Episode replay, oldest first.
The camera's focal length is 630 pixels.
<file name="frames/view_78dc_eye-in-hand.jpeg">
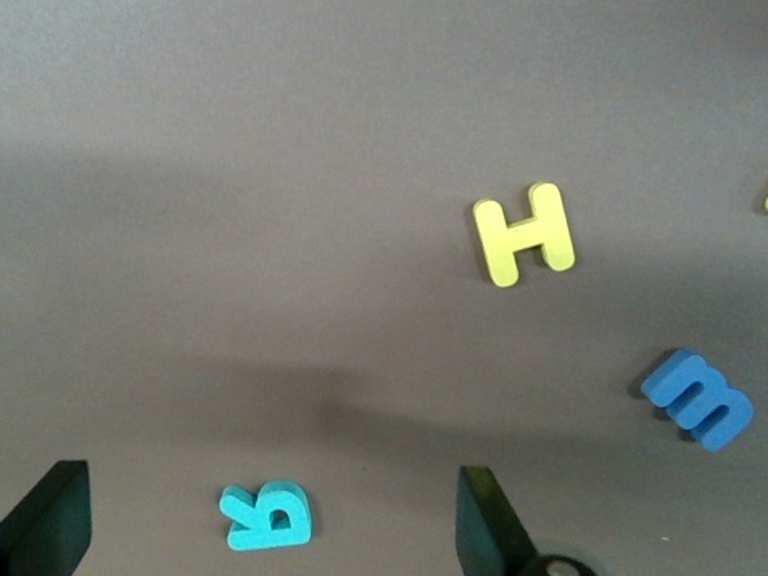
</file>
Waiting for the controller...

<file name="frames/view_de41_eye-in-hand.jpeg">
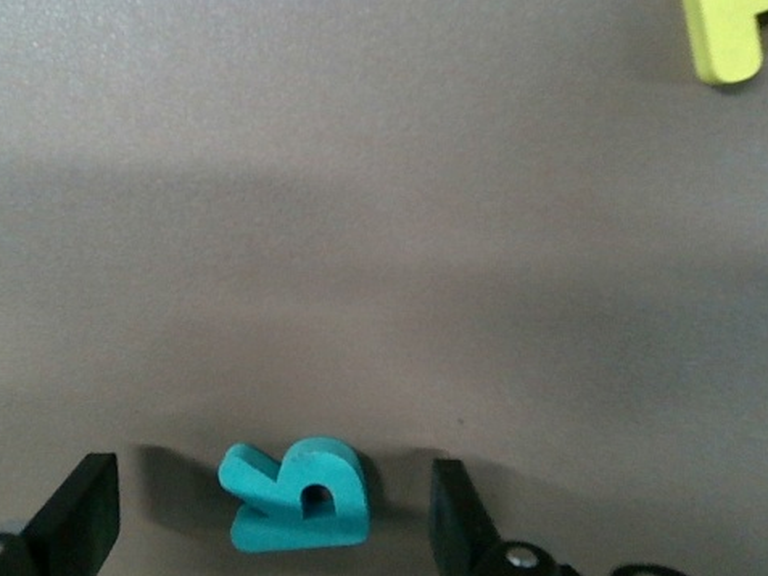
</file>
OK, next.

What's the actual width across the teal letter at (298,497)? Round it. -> 0.03 m.
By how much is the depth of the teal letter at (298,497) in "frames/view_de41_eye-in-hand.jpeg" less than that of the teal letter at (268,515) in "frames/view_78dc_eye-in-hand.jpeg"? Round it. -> 0.10 m.
